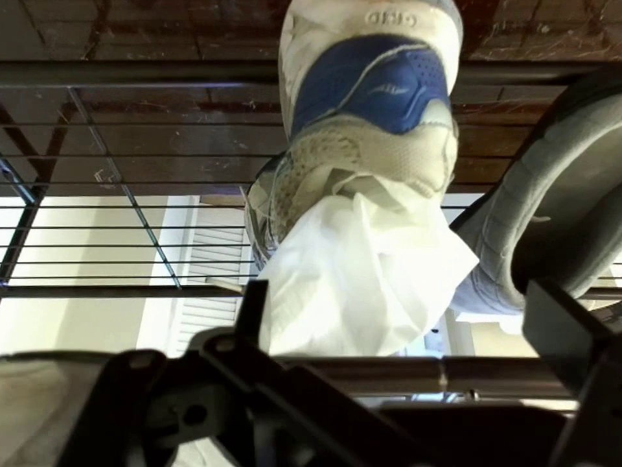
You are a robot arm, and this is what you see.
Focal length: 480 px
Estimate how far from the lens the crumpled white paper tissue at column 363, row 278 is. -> Approximately 19.3 centimetres.
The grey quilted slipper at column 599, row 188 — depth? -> Approximately 29.7 centimetres.
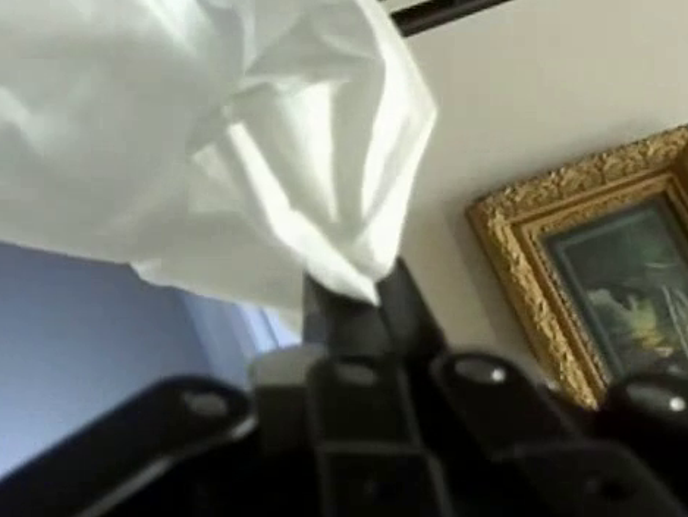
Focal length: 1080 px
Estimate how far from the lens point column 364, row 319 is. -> Approximately 14.6 centimetres.
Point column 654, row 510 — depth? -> Approximately 10.1 centimetres.
